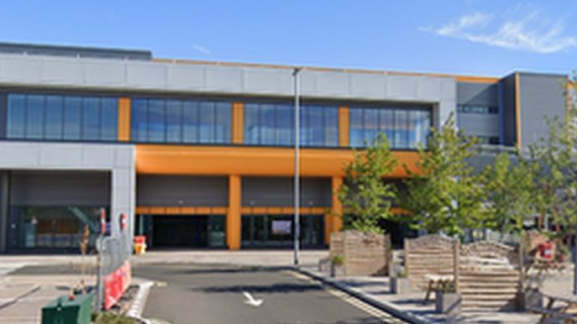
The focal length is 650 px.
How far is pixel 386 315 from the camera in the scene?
16.2 meters

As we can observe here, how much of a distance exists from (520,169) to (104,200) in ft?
95.0

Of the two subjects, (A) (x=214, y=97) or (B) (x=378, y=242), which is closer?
(B) (x=378, y=242)

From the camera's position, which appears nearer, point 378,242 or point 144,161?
point 378,242

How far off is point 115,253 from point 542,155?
12989mm

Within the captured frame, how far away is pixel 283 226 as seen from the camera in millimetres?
49291

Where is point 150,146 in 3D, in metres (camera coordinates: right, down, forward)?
(-9.21, -1.04, 43.94)

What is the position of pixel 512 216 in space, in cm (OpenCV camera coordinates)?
(1046, 257, 3014)

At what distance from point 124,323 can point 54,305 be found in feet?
11.1

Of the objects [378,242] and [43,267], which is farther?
[43,267]

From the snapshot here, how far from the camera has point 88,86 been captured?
4327cm

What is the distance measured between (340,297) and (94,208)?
30.6 m

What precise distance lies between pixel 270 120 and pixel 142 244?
12264mm

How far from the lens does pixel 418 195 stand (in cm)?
2202

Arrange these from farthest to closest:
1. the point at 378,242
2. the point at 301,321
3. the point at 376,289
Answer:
the point at 378,242, the point at 376,289, the point at 301,321

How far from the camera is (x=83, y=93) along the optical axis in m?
44.0

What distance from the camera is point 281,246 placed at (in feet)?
161

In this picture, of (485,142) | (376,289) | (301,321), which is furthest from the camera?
(485,142)

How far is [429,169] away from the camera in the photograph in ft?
73.3

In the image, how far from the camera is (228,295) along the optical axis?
20.4 meters

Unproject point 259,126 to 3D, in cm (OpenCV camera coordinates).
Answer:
(-201, -252, 4607)

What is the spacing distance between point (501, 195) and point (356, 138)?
59.5 feet

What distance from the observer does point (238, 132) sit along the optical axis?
4571 centimetres
